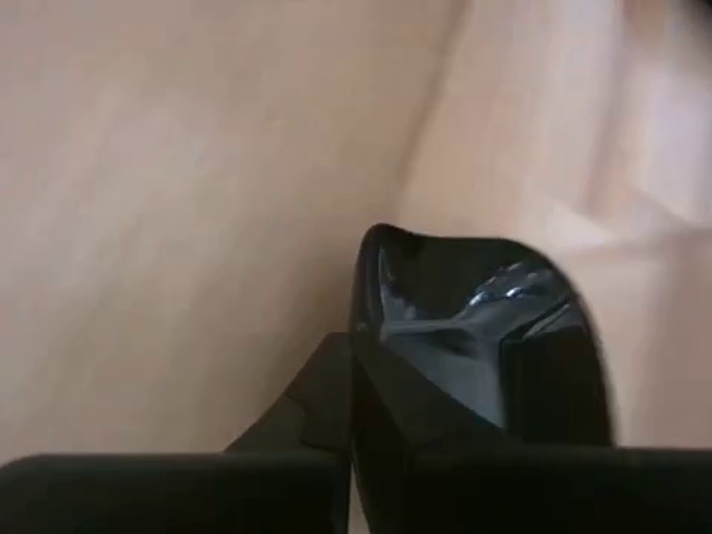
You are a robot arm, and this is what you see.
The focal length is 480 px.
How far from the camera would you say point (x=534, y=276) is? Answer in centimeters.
14.3 cm
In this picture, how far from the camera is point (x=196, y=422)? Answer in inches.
4.4 in
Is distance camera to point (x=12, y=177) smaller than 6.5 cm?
No
